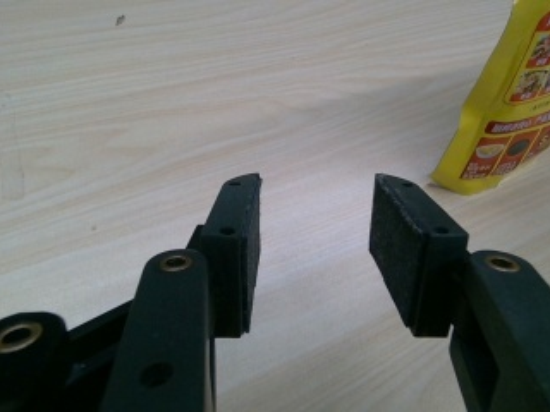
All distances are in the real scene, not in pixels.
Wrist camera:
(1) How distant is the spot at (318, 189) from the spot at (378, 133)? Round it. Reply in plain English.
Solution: A string stretched from the spot at (378, 133) to the spot at (318, 189) would measure 6 cm.
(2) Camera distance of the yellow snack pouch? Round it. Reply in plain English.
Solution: In this image, the depth of the yellow snack pouch is roughly 16 cm.
